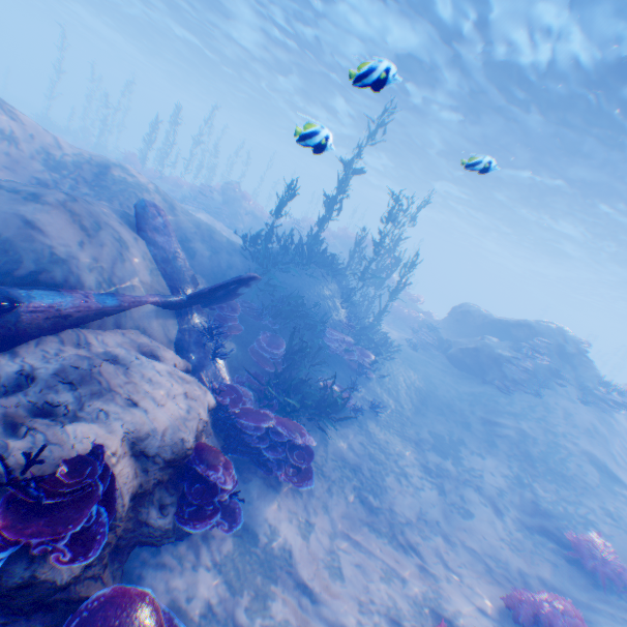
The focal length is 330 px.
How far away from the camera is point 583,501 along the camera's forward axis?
10200 millimetres

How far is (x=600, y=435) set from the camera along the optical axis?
12.7m

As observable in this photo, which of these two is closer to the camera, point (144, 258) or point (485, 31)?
point (144, 258)

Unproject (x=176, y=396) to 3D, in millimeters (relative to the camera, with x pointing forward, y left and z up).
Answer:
(4903, 2049, -1241)

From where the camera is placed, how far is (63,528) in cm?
281

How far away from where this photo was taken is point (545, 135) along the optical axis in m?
16.8

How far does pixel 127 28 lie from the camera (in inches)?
1373

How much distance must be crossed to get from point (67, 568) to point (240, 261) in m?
9.46

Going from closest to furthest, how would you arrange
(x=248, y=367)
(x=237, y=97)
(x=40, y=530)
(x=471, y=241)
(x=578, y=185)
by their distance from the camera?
1. (x=40, y=530)
2. (x=248, y=367)
3. (x=578, y=185)
4. (x=237, y=97)
5. (x=471, y=241)

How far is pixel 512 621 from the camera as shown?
263 inches

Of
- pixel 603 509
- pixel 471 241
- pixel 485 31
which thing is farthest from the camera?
pixel 471 241

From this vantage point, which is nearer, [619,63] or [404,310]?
[619,63]

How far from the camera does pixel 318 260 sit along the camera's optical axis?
1354 centimetres

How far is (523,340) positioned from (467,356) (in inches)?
116

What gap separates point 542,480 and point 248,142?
268 ft

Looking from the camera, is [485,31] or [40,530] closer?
[40,530]

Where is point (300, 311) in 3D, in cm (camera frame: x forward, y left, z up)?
(1137, 46, 5)

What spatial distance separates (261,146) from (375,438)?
74950 mm

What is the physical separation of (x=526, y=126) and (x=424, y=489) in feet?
58.9

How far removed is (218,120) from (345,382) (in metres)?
71.5

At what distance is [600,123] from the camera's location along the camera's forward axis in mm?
14091

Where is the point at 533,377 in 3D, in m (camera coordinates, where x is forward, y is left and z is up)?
(14.07, -9.16, -2.65)

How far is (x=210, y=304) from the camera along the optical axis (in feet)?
27.9
